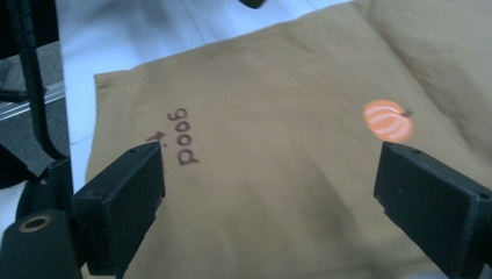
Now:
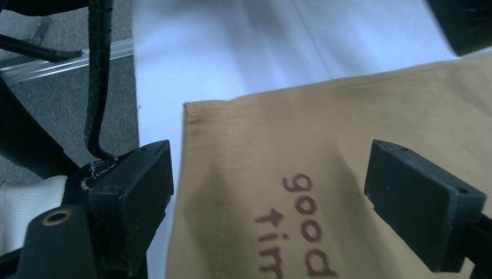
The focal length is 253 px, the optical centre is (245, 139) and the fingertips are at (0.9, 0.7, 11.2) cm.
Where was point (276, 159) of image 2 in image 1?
[162, 102]
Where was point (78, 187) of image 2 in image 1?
[38, 185]
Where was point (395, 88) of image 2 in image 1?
[246, 45]
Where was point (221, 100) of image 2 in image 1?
[122, 70]
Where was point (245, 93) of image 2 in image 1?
[140, 63]
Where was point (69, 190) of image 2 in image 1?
[29, 188]
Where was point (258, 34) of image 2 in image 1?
[150, 24]
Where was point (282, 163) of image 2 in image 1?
[166, 104]
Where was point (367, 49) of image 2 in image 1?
[229, 22]
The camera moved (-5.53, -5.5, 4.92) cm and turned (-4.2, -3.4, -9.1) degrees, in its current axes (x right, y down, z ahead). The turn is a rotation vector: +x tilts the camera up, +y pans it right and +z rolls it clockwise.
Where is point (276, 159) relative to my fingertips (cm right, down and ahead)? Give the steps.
In image 1: (162, 102)
Lens distortion: small
Without the rotation = (162, 102) rotated by (4.2, 3.4, 9.1) degrees = (185, 72)
Disparity in x = 185 − 276 = -91 px
Pixels from centre = 185 − 245 = -60 px
Depth = (focal length × move right − pixels from centre × move ahead) ÷ disparity = (253 × (-5.53) − (-60) × 4.92) ÷ (-91) = (-1399.09 − (-295.2)) ÷ (-91) = -1103.89 ÷ (-91) = 12.1 cm
Right of the camera = (x − centre x) × depth ÷ focal length = (276 − 245) × 12.1 ÷ 253 = 1.5 cm
Down from the camera = (y − centre y) × depth ÷ focal length = (159 − 139) × 12.1 ÷ 253 = 1.0 cm
From the fingertips = (right, down, depth) − fingertips = (1.5, 1.0, 12.1) − (0.9, 0.7, 11.2) = (0.6, 0.3, 0.9) cm
Between the fingers? maybe
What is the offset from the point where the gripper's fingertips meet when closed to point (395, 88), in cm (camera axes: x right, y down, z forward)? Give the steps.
In image 1: (246, 45)
Lens distortion: small
Without the rotation = (246, 45) rotated by (4.2, 3.4, 9.1) degrees = (278, 26)
Disparity in x = 278 − 395 = -117 px
Pixels from centre = 278 − 245 = 33 px
Depth = (focal length × move right − pixels from centre × move ahead) ÷ disparity = (253 × (-5.53) − 33 × 4.92) ÷ (-117) = (-1399.09 − 162.36) ÷ (-117) = -1561.45 ÷ (-117) = 13.3 cm
Right of the camera = (x − centre x) × depth ÷ focal length = (395 − 245) × 13.3 ÷ 253 = 7.9 cm
Down from the camera = (y − centre y) × depth ÷ focal length = (88 − 139) × 13.3 ÷ 253 = -2.7 cm
From the fingertips = (right, down, depth) − fingertips = (7.9, -2.7, 13.3) − (0.9, 0.7, 11.2) = (7.0, -3.4, 2.1) cm
Between the fingers? no
